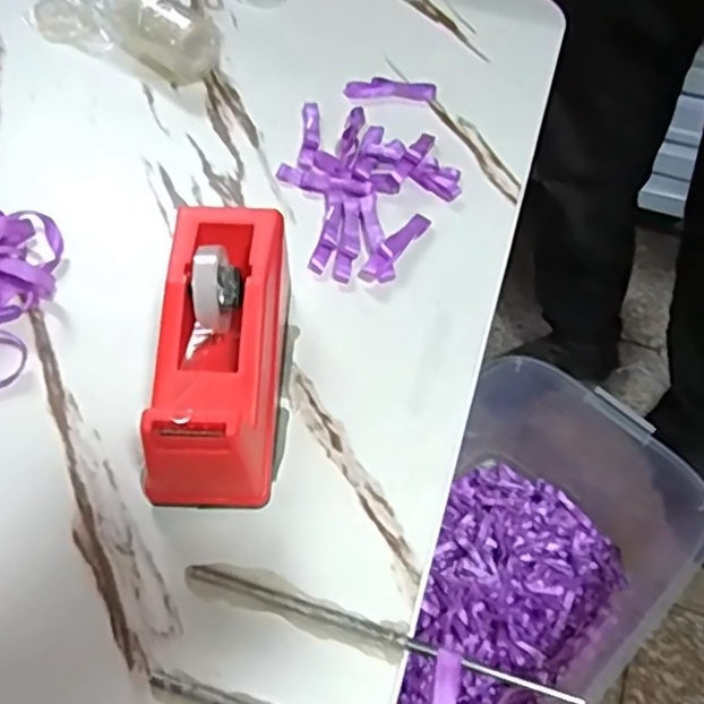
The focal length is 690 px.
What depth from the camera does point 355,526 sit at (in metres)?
0.345

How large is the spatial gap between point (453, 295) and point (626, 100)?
50.1 centimetres

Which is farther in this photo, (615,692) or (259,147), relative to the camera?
(615,692)

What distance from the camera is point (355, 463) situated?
0.365 m

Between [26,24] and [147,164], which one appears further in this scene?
[26,24]

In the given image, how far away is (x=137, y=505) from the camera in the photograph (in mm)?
348

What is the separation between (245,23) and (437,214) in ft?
0.943

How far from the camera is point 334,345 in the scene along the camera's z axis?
16.09 inches

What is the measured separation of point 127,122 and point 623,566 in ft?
3.000

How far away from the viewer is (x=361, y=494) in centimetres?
35.5

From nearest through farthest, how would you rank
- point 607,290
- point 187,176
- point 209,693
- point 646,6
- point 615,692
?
point 209,693, point 187,176, point 646,6, point 615,692, point 607,290

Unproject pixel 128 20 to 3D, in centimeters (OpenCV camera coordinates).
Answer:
(-18.1, -26.9, 56.2)

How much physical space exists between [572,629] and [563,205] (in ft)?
1.894

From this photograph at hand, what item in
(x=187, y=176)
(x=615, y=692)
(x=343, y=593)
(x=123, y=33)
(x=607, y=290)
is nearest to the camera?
(x=343, y=593)

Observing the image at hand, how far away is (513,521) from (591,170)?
51.4 centimetres

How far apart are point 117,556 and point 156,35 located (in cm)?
40.1

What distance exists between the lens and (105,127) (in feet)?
1.742

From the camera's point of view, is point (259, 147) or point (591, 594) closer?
point (259, 147)

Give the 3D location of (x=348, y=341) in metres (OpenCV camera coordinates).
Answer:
(-0.002, -0.006, 0.411)

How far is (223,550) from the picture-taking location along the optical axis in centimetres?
33.6

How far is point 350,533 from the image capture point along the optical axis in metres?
0.342

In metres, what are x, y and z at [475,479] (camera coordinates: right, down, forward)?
(0.198, 0.203, 1.105)

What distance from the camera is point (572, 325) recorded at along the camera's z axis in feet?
3.833
